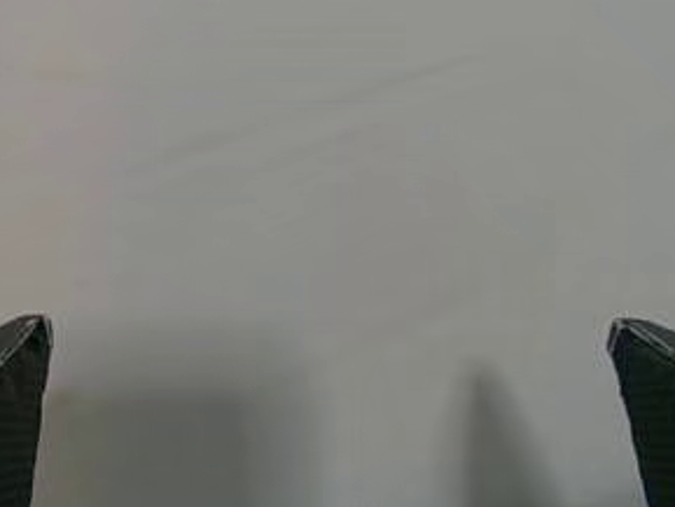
Operator: Work out how far point (526, 496) is from point (176, 297). In mm, please. Roughly is fine. Say it as you would aloud.
Robot: Sixty-eight millimetres
Operator: Point (218, 491) closer than 90 millimetres to the lens? True or false?
Robot: False
Operator: Point (188, 92) is how far from the camera? In mm, please. Roughly is fine. Say it as you would aloud.
Robot: One hundred seventy-six millimetres
Operator: Depth of point (183, 426) from the viewer? In mm, please. Roughly is fine. Say it as you would aloud.
Robot: One hundred fifty-eight millimetres
Operator: In this picture, how far from the camera is point (176, 297)? In mm, please. Roughly is fine. Say it as you would aloud.
Robot: One hundred sixty-four millimetres
Operator: How far away from the viewer does point (237, 274) sit? In mm, please. Roughly is fine. Say it as you would aloud.
Robot: One hundred sixty-four millimetres
